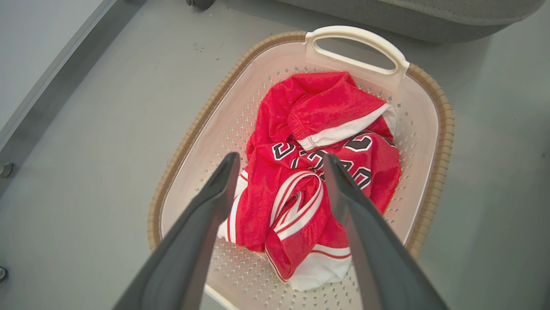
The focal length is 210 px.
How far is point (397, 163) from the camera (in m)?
0.236
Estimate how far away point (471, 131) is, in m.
0.322
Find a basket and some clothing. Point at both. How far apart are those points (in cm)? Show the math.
Basket: pixel (243, 285), depth ≈ 22.1 cm
Clothing: pixel (321, 117), depth ≈ 25.1 cm
Offset in the image plane ≈ 20.4 cm
Depth offset = 25.1 - 22.1 = 3.0 cm
Distance = √(offset in the image plane² + depth offset²) = √(20.4² + 3.0²) = 20.6 cm
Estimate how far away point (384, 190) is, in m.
0.237
